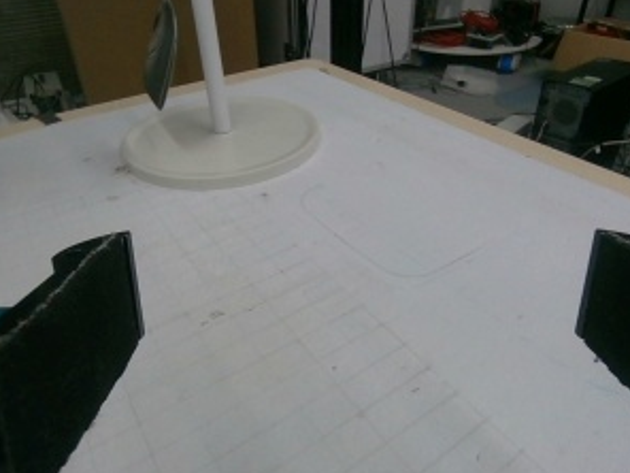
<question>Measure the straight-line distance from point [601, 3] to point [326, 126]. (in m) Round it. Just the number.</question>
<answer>3.25</answer>
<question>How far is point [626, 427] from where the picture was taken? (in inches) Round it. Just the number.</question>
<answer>9</answer>
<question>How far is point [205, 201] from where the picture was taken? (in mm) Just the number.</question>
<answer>404</answer>
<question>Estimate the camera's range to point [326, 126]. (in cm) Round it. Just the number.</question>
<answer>53</answer>
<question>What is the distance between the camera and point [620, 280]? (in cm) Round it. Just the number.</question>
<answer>8</answer>
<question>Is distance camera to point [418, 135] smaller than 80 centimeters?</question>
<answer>Yep</answer>
